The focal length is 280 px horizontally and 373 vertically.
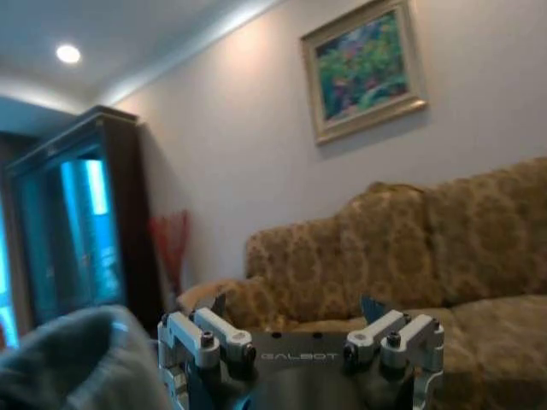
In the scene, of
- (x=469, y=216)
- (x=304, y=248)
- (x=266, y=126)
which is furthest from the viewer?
(x=266, y=126)

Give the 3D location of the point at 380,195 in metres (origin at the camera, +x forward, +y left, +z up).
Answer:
(1.785, -0.674, 0.074)

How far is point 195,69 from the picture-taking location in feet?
8.498

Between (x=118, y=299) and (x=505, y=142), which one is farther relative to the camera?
(x=118, y=299)

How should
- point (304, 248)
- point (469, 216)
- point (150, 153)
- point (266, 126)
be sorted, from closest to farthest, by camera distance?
point (469, 216), point (304, 248), point (266, 126), point (150, 153)

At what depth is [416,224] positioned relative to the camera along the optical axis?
5.376 feet

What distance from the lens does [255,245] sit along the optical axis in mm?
2048

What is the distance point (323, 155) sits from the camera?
83.95 inches

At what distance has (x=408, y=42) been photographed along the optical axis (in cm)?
186.0

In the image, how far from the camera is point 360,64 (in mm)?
1999

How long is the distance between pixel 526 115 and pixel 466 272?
0.851 metres

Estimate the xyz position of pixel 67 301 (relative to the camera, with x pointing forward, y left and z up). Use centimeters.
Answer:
(291.1, 220.3, -72.6)

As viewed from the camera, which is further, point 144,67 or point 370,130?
point 144,67

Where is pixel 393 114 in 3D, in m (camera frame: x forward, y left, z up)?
(1.923, -0.817, 0.504)

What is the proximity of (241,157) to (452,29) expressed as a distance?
5.448 ft

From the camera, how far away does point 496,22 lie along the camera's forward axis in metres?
1.692

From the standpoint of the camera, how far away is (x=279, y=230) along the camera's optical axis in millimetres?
2019

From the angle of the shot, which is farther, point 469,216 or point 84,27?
point 84,27

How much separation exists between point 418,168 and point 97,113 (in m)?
2.675

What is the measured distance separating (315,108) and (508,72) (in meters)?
1.198

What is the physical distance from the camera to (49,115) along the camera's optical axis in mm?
2829

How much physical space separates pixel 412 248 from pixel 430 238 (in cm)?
10.8

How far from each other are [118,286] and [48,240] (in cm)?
134.6
